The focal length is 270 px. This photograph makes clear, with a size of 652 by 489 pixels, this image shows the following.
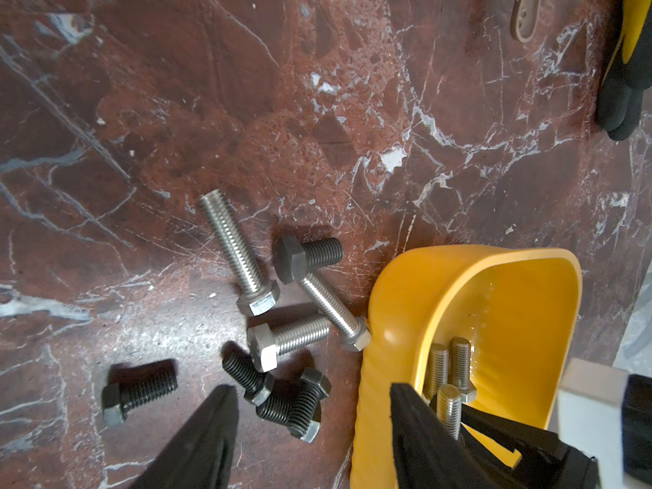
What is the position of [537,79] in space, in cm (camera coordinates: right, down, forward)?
(18.0, -13.2, 24.3)

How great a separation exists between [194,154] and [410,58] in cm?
14.7

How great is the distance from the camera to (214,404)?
8.0cm

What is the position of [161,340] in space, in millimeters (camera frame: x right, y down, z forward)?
(-90, 49, 144)

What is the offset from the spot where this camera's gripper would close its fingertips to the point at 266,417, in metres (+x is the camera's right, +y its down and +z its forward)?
(-0.033, 0.051, 0.074)

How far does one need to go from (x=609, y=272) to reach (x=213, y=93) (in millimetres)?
538

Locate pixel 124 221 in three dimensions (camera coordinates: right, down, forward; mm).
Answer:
(-96, -10, 125)

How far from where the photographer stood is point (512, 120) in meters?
0.24

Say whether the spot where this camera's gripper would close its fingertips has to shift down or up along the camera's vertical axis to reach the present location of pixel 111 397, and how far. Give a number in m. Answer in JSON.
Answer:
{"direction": "down", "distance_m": 0.019}

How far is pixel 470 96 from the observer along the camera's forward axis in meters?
0.21

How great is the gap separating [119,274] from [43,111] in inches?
2.74

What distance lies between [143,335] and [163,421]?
5.3 cm

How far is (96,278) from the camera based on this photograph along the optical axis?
12.5cm

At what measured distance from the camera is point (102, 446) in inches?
5.57

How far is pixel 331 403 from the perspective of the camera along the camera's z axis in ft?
0.69

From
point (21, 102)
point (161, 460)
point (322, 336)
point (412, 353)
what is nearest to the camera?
point (161, 460)

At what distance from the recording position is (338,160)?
0.561 ft

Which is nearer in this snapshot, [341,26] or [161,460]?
[161,460]

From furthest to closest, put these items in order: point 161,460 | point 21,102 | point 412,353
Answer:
1. point 412,353
2. point 21,102
3. point 161,460

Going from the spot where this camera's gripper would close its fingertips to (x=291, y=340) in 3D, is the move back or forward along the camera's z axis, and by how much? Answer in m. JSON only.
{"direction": "forward", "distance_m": 0.069}

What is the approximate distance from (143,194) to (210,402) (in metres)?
0.10

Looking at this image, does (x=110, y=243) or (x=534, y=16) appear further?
(x=534, y=16)

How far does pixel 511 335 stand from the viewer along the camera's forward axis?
253 millimetres

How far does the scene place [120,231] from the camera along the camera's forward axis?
0.411 ft

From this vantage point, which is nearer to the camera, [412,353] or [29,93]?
[29,93]

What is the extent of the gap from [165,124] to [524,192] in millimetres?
301

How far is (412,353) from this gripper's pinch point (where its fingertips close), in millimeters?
74
